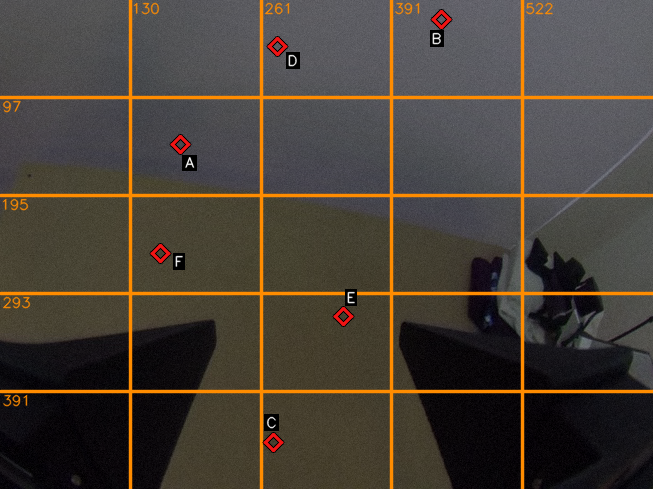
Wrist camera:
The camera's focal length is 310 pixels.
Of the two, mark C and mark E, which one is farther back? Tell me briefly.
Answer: Of mark C and mark E, the one sitting further away is mark E.
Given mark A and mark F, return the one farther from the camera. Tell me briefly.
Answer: Comparing mark F and mark A, the more distant object is mark A.
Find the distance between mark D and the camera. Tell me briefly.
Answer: Relative to the camera, mark D sits at a depth of 15.4 in.
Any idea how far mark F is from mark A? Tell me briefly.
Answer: Mark A lies at a distance from mark F of about 9.7 in.
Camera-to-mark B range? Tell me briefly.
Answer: Looking through the camera, mark B is about 14.8 in away.
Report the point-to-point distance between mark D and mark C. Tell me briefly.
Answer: Going straight from mark D to mark C covers 21.1 in.
